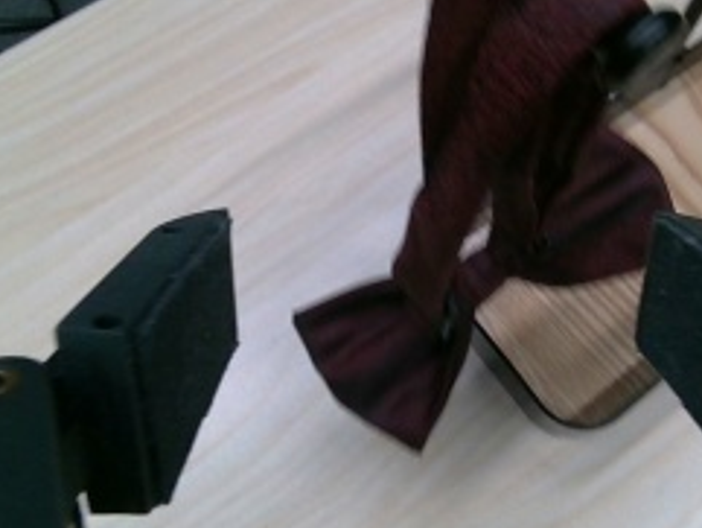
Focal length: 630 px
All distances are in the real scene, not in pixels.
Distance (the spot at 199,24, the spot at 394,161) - 13.9 centimeters
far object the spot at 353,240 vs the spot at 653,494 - the spot at 353,240
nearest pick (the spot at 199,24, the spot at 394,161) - the spot at 394,161
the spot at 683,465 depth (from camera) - 23.2 centimeters
